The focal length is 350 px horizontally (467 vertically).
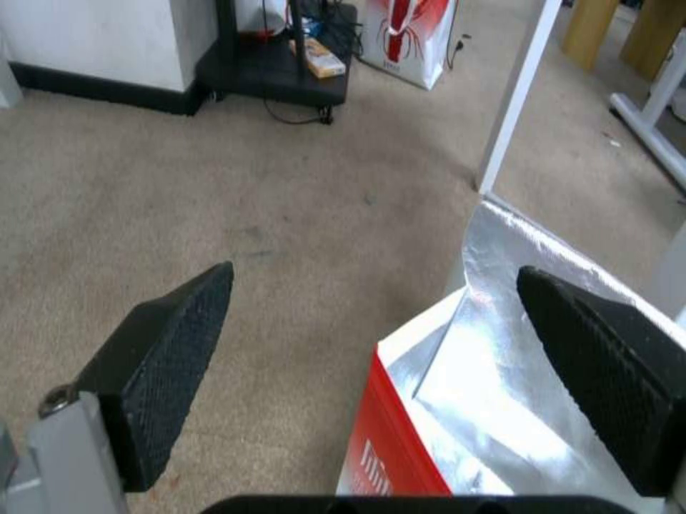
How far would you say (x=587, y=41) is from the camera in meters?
1.60

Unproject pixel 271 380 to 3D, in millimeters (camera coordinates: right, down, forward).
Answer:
(-110, 138, 525)

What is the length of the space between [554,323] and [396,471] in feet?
0.49

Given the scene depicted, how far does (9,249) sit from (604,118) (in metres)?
1.76

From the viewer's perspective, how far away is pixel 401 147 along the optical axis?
0.98 metres

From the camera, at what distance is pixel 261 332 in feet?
1.88

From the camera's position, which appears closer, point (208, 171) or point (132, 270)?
point (132, 270)

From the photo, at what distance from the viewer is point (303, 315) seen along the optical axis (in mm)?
602

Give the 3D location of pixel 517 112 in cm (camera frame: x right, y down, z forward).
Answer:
(39.0, -24.8, 76.9)

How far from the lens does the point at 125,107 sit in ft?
3.02

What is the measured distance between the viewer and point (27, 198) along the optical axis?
2.277 ft

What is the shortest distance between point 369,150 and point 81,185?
2.234ft

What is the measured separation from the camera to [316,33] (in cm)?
115.8

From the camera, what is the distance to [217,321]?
4.00 inches

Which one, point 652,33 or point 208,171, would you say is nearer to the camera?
point 208,171

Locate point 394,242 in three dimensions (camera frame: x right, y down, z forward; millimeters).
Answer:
(109, -27, 744)

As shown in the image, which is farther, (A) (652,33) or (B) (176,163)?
(A) (652,33)

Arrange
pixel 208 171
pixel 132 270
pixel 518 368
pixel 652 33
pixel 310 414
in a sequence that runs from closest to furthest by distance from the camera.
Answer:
pixel 518 368
pixel 310 414
pixel 132 270
pixel 208 171
pixel 652 33

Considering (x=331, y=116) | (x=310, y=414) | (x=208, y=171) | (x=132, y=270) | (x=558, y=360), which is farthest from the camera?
(x=331, y=116)

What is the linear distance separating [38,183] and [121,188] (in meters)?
0.17

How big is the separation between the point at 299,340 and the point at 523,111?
3.577ft

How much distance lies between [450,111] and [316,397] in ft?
3.05

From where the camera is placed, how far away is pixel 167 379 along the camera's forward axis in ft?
0.25
